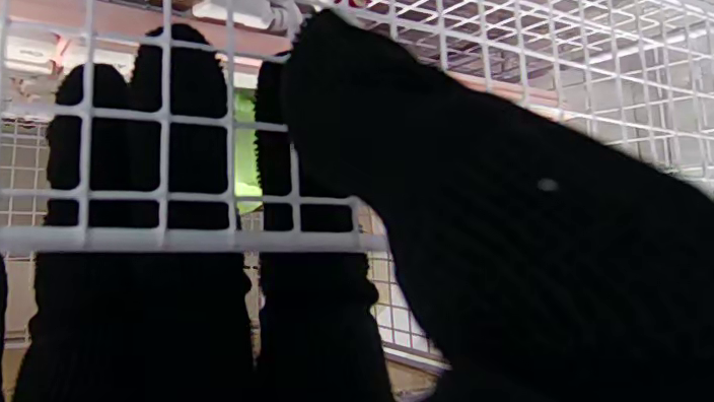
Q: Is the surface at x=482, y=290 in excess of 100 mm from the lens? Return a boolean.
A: False
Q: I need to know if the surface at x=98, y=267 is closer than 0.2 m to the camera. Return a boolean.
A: True
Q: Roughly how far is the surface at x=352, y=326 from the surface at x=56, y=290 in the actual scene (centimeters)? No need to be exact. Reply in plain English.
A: Straight-line distance, the surface at x=352, y=326 to the surface at x=56, y=290: 5 cm.
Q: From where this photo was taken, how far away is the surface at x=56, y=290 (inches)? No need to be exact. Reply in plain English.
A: From where the picture was taken, the surface at x=56, y=290 is about 3 in away.
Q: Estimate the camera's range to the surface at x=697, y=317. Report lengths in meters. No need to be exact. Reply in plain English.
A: Seen from the camera, the surface at x=697, y=317 lies at a depth of 0.05 m.
